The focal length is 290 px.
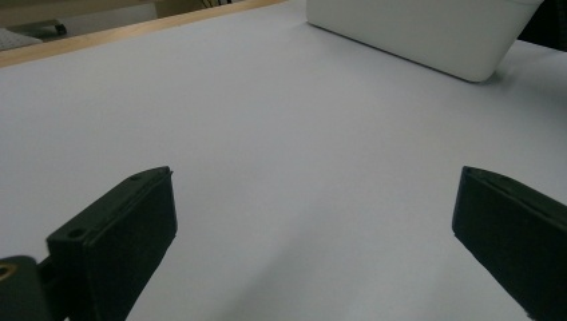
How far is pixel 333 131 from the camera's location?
0.833ft

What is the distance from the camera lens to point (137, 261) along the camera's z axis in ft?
0.230

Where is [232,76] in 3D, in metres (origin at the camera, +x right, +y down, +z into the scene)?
(-0.055, -0.089, 0.310)

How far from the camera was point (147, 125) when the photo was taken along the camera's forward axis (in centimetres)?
24.1

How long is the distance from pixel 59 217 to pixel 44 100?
142mm

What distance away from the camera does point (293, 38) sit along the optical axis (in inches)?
15.70

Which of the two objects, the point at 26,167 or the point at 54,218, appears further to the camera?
the point at 26,167

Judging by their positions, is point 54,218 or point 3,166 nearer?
point 54,218

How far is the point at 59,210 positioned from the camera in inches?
6.88

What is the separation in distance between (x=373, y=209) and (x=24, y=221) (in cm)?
21.3

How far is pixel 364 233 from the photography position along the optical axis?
0.180 m

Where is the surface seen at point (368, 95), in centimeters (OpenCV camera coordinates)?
(8.9, -6.8, 30.4)

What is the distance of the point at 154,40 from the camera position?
0.360 meters

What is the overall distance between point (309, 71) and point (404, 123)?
123mm

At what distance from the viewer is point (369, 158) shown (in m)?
0.232

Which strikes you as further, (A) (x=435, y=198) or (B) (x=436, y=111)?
(B) (x=436, y=111)

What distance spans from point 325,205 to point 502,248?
12.4cm
